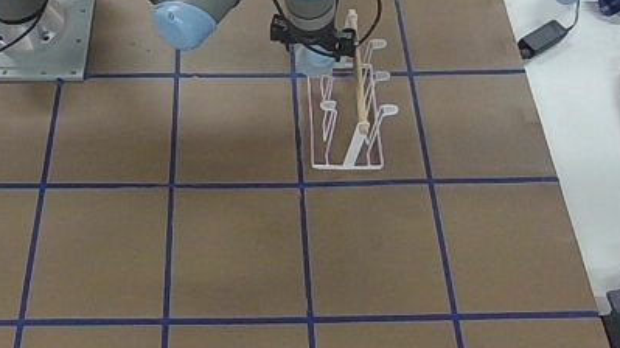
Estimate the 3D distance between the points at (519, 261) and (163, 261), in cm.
61.2
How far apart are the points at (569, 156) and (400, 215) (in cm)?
41.9
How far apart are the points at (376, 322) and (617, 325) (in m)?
0.389
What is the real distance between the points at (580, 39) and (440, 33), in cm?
35.9
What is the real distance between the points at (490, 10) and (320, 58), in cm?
48.8
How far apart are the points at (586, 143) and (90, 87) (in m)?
1.026
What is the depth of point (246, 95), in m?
1.156
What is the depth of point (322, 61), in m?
1.022
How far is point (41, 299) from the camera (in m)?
0.964
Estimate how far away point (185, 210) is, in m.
1.037
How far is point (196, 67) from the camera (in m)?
1.190
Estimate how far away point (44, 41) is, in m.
1.180
